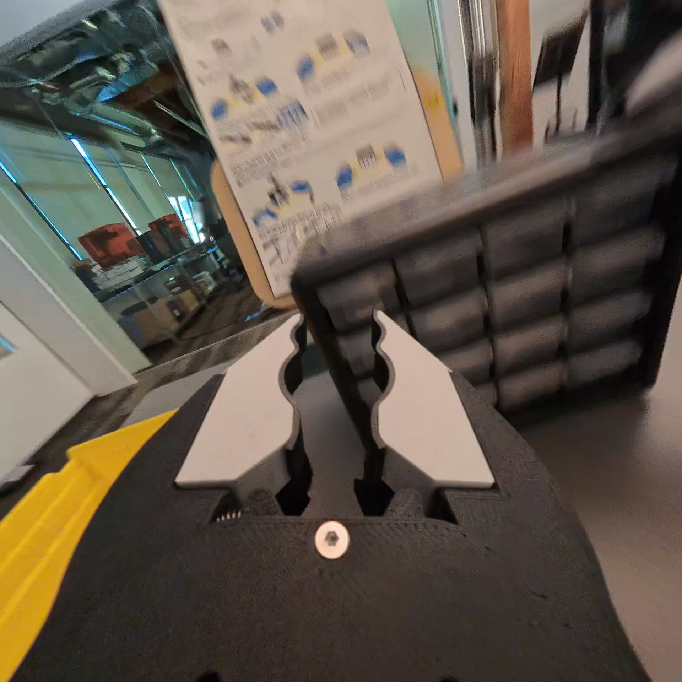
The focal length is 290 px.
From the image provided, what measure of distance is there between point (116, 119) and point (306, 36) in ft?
17.745

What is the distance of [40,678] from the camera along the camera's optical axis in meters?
0.040

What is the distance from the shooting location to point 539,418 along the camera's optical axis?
27.4 centimetres

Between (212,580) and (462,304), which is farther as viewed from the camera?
(462,304)

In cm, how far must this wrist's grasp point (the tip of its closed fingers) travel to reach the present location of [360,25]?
46.3

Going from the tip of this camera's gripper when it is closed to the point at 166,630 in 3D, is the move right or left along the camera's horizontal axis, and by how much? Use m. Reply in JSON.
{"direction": "left", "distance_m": 0.024}

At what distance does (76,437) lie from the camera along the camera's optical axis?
230.8 centimetres

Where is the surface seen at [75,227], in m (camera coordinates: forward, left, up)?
(3.493, 3.246, 1.381)

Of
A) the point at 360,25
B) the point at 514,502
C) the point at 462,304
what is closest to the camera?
the point at 514,502

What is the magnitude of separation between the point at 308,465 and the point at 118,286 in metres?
3.745

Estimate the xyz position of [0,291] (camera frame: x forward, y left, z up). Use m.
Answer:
(2.368, 2.821, 0.410)

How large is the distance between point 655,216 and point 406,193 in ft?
0.886

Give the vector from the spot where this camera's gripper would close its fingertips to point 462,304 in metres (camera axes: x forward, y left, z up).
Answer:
(0.060, -0.091, 0.013)

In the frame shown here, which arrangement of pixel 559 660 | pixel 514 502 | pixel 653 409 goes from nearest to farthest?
pixel 559 660, pixel 514 502, pixel 653 409

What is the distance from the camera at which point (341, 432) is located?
1.157 ft

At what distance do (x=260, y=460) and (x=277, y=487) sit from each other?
0.013 meters

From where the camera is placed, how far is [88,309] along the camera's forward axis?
277.7 centimetres

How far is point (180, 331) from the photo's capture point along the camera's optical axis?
3.989 metres

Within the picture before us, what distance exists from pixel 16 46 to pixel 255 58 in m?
2.919

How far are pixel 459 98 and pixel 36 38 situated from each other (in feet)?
12.090

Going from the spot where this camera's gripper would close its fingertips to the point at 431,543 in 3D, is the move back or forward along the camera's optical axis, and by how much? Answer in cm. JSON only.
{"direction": "back", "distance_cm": 10.3}

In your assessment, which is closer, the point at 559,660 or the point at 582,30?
the point at 559,660

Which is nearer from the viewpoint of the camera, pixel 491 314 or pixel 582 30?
pixel 491 314

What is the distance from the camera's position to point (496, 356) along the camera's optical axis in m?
0.240

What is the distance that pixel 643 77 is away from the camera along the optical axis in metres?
0.167

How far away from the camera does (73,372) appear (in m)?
2.767

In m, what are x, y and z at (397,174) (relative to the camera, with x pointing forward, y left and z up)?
(0.399, -0.079, 0.232)
